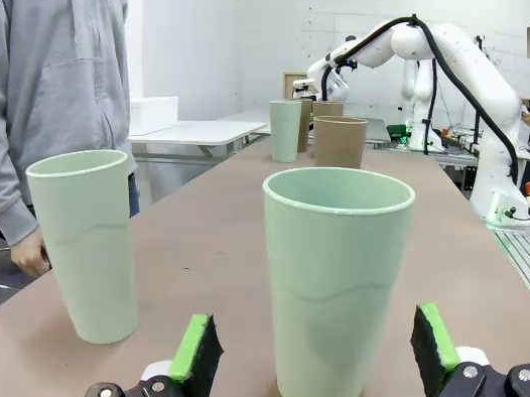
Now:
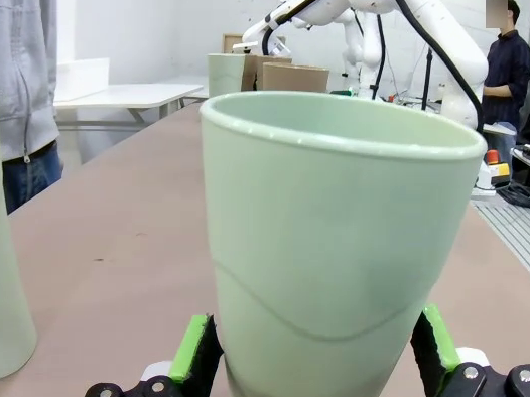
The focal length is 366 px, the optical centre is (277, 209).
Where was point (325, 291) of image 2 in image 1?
[310, 263]
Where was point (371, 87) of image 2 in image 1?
[423, 121]
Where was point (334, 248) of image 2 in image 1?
[311, 243]
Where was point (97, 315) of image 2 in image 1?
[182, 307]
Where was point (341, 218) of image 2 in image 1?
[313, 231]
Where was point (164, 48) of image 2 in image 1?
[227, 84]
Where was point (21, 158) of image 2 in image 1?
hidden
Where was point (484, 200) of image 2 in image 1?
[521, 229]
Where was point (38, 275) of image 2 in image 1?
[135, 279]
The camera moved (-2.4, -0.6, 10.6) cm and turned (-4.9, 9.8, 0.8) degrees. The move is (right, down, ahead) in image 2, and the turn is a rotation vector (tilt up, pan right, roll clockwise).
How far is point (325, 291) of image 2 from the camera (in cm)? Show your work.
Same point in image 1: (310, 263)
Lens distortion: small
Corrected for the turn = (310, 263) rotated by (4.9, -9.8, -0.8) degrees = (248, 231)
Shift in x = 248 − 325 = -77 px
Pixels from centre = 248 − 277 = -29 px
Depth = (focal length × move right − pixels from centre × move ahead) / shift = (366 × (-2.4) − (-29) × 10.6) / (-77) = (-878.4 − (-307.4)) / (-77) = -571 / (-77) = 7.4 cm
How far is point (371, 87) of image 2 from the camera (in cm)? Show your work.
Same point in image 1: (423, 121)
Lens distortion: too large to triangulate
Estimated depth ≈ 199.9 cm
